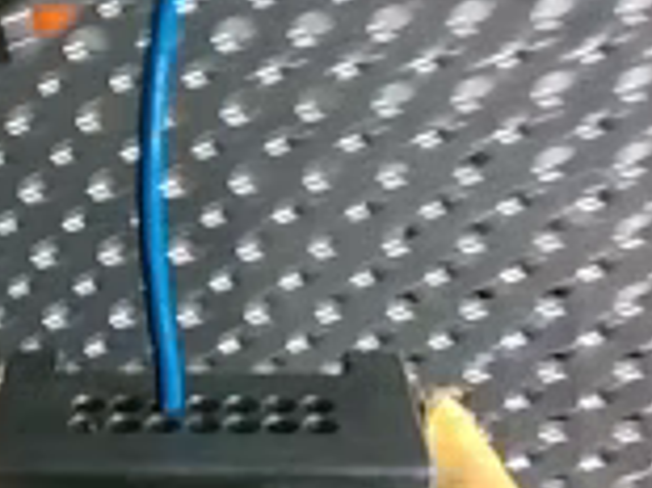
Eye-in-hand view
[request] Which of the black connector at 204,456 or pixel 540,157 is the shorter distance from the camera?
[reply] black connector at 204,456
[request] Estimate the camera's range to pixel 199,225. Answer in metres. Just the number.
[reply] 0.350
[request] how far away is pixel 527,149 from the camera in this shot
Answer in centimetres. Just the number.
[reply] 33.7
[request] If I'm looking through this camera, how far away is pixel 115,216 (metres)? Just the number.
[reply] 0.350
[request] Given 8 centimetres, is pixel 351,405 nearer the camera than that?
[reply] no
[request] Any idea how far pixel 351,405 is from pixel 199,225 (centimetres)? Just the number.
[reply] 23.1
